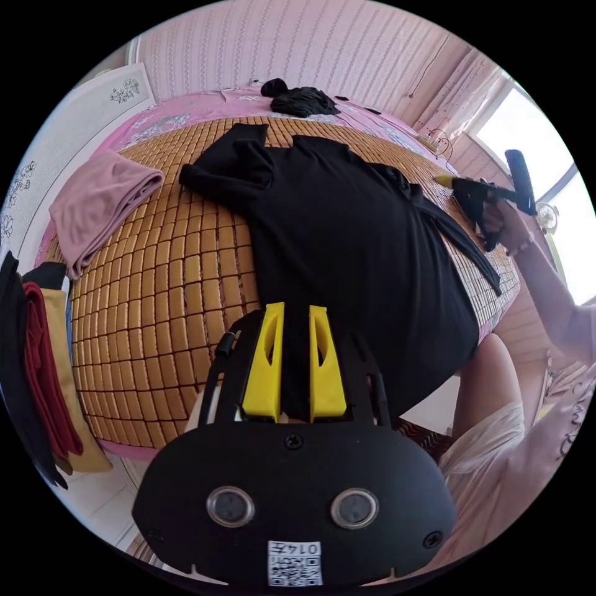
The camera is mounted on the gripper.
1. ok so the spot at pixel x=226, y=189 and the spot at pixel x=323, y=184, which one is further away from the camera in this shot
Farther: the spot at pixel x=323, y=184
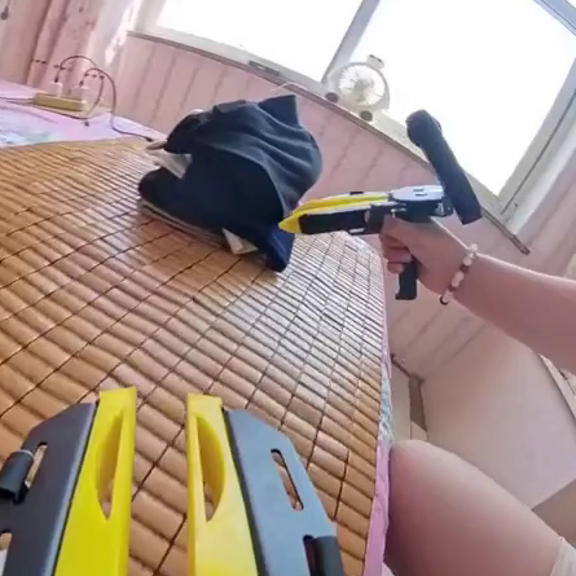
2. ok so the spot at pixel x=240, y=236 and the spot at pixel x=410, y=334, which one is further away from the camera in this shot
Farther: the spot at pixel x=410, y=334
